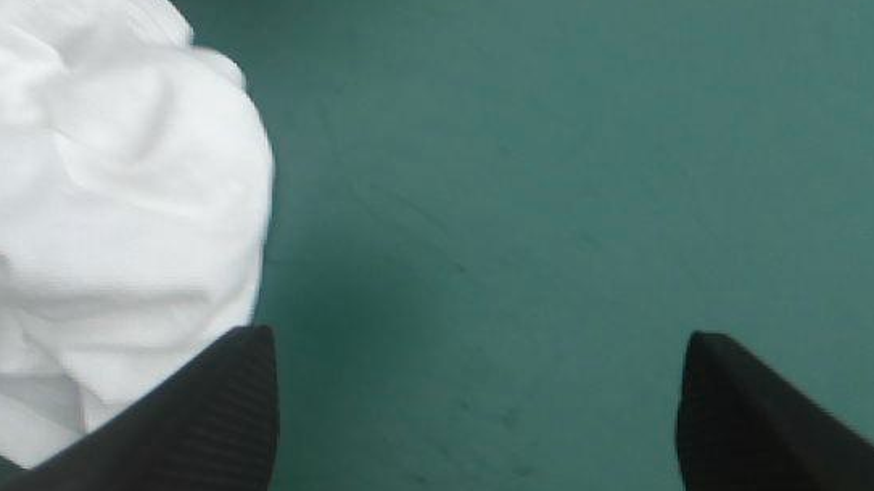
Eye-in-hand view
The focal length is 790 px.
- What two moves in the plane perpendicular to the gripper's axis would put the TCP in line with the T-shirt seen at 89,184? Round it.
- left: 0.13m, down: 0.02m
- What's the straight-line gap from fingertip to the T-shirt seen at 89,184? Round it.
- 0.19m
